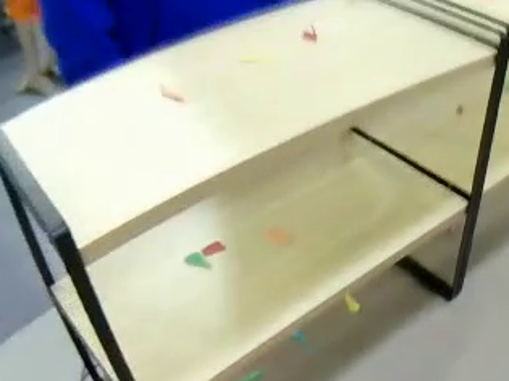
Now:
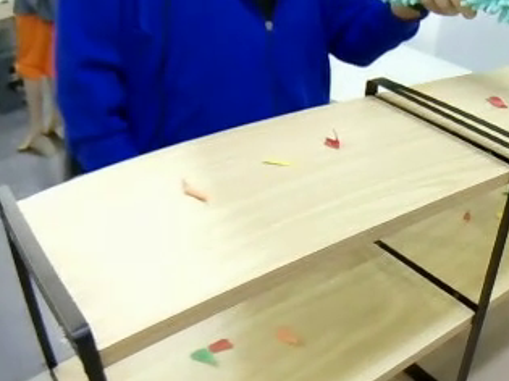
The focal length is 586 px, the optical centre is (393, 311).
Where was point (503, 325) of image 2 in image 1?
[501, 219]
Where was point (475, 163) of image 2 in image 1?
[456, 48]
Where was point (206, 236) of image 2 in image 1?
[182, 134]
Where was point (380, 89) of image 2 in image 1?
out of view
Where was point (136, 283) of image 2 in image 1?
[114, 184]
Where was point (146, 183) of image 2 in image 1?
[124, 91]
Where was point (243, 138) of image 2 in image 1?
[220, 41]
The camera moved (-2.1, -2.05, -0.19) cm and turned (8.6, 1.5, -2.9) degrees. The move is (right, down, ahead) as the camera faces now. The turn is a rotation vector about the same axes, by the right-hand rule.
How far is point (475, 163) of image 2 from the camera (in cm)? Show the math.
In image 1: (456, 48)
Lens distortion: too large to triangulate
Estimated depth ≈ 51.0 cm
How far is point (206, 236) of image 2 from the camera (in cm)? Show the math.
In image 1: (182, 134)
Lens distortion: too large to triangulate
Estimated depth ≈ 38.1 cm
